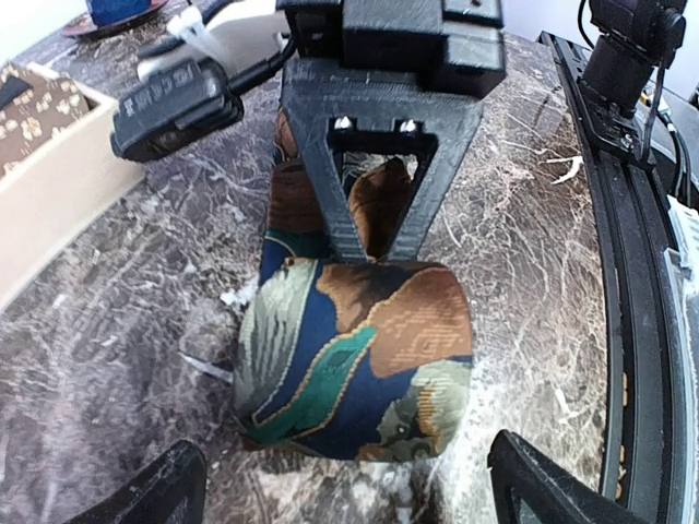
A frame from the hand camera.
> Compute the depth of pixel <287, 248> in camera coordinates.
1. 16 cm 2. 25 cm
1
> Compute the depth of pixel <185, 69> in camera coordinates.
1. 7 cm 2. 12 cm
2
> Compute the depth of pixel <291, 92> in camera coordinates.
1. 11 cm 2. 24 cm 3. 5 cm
1
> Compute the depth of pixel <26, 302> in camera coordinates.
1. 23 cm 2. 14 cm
2
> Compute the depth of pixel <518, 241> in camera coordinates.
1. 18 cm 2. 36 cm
1
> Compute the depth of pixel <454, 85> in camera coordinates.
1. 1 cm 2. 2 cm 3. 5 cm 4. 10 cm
4
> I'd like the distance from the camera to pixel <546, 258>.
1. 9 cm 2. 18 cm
2
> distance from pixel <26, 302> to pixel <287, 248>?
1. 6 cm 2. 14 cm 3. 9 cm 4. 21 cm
2
